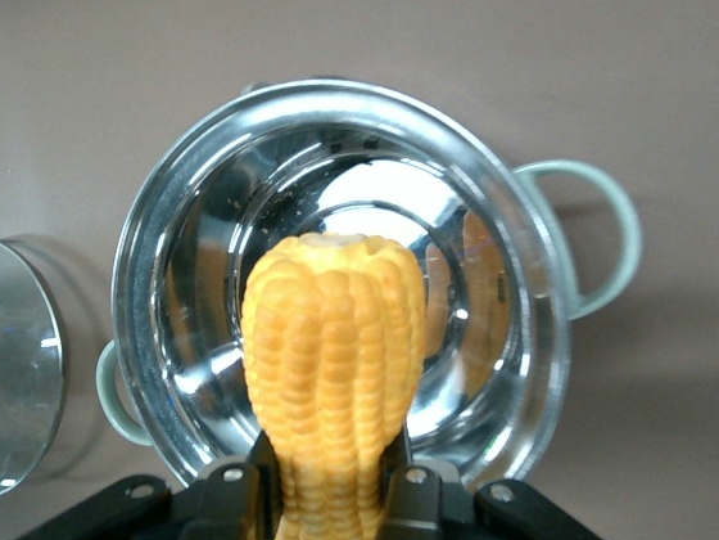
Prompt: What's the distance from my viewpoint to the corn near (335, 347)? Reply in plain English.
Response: Seen from the camera, the corn near (335, 347) lies at a depth of 11.7 cm.

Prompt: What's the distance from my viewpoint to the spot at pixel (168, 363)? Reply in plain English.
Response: Seen from the camera, the spot at pixel (168, 363) lies at a depth of 28.9 cm.

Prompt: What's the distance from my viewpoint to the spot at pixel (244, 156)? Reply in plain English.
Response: Seen from the camera, the spot at pixel (244, 156) lies at a depth of 26.4 cm.

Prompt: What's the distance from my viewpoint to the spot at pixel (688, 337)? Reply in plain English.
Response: Seen from the camera, the spot at pixel (688, 337) lies at a depth of 31.0 cm.

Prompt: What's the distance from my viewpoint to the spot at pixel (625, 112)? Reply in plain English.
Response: Seen from the camera, the spot at pixel (625, 112) lies at a depth of 30.8 cm.

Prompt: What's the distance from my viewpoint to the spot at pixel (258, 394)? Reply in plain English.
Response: Seen from the camera, the spot at pixel (258, 394) lies at a depth of 12.6 cm.

